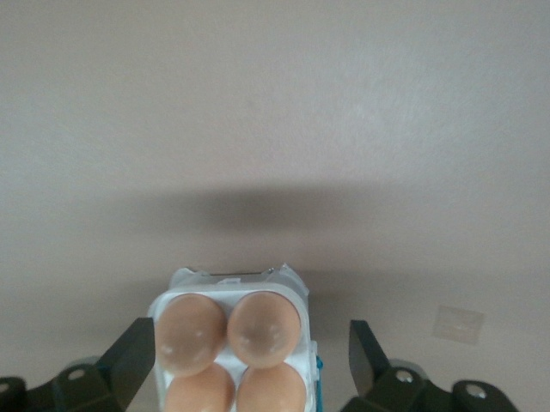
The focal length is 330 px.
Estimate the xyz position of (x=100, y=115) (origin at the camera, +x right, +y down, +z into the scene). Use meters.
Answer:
(-0.123, -0.064, 0.230)

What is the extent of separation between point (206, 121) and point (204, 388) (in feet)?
0.55

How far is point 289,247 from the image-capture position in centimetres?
22.7

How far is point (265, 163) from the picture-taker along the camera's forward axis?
0.22 m

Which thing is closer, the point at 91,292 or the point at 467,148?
the point at 467,148

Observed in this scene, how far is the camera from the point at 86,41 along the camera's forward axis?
224 millimetres

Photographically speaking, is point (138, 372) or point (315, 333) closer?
point (138, 372)

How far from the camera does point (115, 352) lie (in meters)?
0.12

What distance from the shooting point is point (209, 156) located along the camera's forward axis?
225 mm

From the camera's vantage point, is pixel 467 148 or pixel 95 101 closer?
pixel 467 148

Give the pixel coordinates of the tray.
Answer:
[231,364]

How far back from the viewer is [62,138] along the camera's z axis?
23.6 cm

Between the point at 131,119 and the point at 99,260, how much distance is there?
10.7 cm

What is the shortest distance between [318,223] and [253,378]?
0.342 feet

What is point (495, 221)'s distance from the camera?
0.21 meters

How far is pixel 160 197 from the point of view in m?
0.23

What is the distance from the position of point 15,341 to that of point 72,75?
0.701 feet

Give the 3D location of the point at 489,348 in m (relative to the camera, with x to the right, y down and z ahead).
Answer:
(0.142, 0.095, 0.220)
